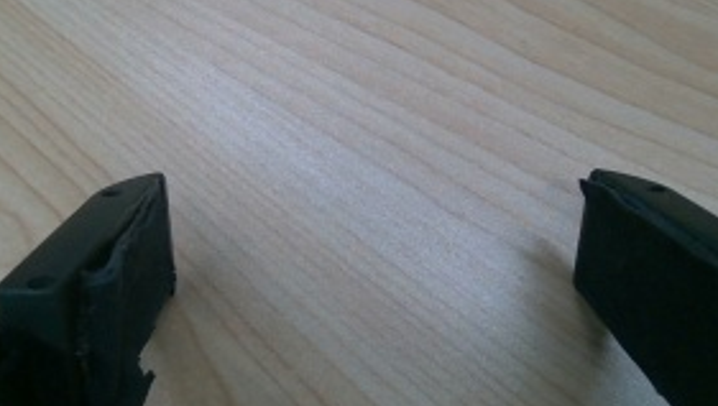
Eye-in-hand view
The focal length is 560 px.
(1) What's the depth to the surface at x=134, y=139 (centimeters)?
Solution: Somewhere near 11.6 cm.
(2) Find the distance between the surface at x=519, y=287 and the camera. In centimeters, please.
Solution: That's 10.6 cm.
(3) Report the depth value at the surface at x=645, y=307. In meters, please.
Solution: Its depth is about 0.077 m.
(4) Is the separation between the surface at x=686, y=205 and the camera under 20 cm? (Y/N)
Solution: Y
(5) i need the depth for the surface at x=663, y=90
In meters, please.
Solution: That's 0.127 m.
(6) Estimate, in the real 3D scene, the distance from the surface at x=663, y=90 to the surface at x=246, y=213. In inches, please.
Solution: Around 3.8 in.
